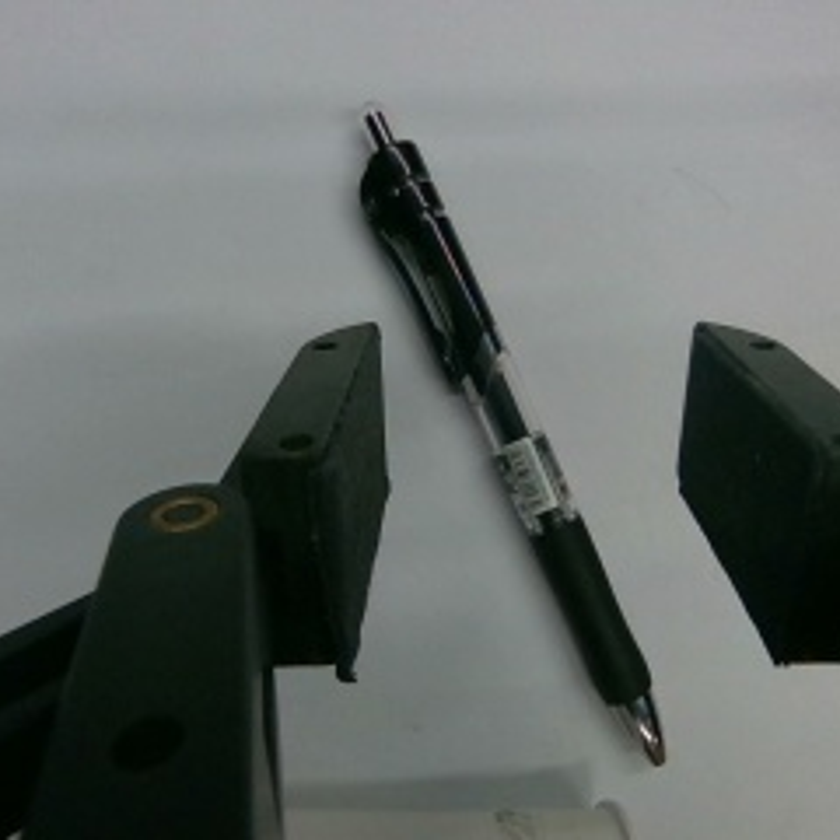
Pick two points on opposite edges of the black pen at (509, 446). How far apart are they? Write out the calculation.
True size ≈ 15.0 cm
Edges: (364, 120), (651, 762)
Size in pixels = √((651 − 364)² + (762 − 120)²) = 703 px
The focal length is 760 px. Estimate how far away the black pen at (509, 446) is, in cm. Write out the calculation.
Depth = focal length × true size ÷ size in pixels = 760 × 15.0 ÷ 703 = 16.2 cm
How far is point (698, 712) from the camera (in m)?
0.168
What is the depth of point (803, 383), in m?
0.092
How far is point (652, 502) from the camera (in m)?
0.172
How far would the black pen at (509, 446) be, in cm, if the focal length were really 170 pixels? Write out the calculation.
Depth = focal length × true size ÷ size in pixels = 170 × 15.0 ÷ 703 = 3.6 cm
